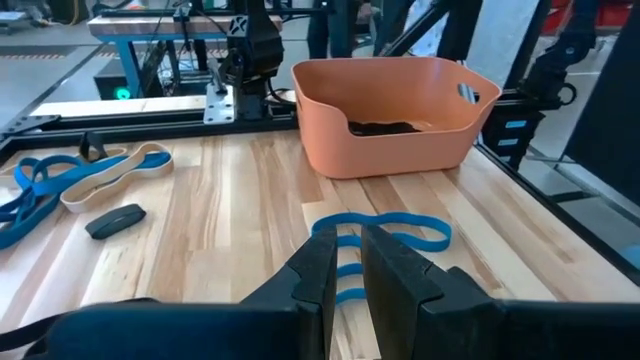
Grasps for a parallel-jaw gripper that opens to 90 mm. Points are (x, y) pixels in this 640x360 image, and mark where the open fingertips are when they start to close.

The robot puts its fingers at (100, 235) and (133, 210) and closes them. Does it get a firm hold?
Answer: No

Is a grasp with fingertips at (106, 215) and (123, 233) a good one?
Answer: Yes

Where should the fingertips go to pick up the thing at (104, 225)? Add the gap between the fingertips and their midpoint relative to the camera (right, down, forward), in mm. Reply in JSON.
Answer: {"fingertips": [[113, 207], [123, 238]], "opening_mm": 62, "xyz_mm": [-238, 46, 376]}

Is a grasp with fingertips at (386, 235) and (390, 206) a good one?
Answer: Yes

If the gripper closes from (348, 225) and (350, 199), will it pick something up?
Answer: No

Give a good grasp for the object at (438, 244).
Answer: [[403, 258], [405, 207]]

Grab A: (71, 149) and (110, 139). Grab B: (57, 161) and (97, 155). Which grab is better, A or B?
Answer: A

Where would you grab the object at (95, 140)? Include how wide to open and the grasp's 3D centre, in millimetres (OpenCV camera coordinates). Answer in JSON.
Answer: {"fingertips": [[74, 149], [111, 143]], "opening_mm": 49, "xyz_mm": [-339, -54, 475]}

